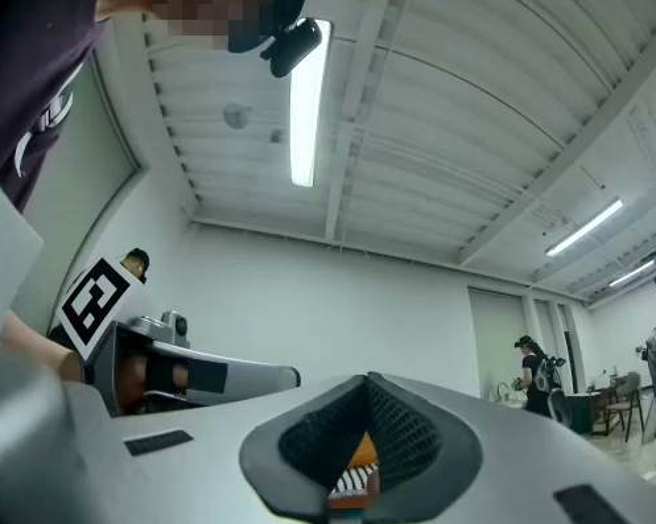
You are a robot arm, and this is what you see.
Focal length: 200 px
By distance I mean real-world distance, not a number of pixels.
The segment joining point <273, 351> and point <321, 300> has a length of 0.76 m.
The segment joining point <458, 173> and point <463, 341> has a length of 2.11 m.
The segment joining point <295, 243> and point <506, 211> has a length of 2.64 m.
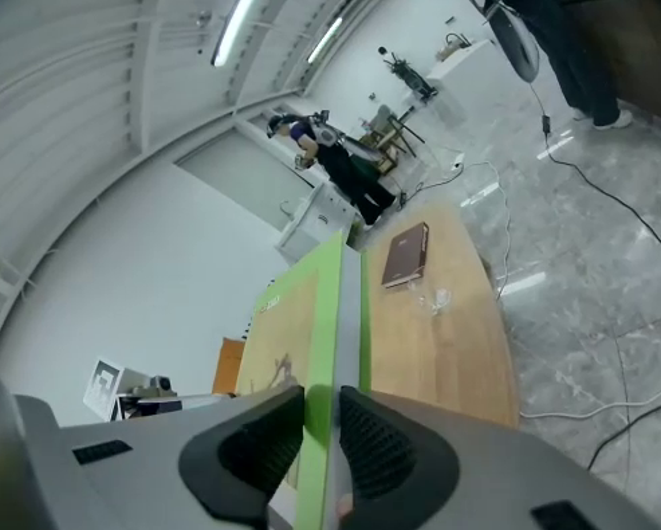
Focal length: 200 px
The segment joining point <252, 267> and point <272, 168> has a length of 2.10 m.
The segment joining point <252, 150> and point <197, 262> has a length of 2.46 m.
The segment joining point <409, 180> and point <220, 389> has a length of 2.92 m.
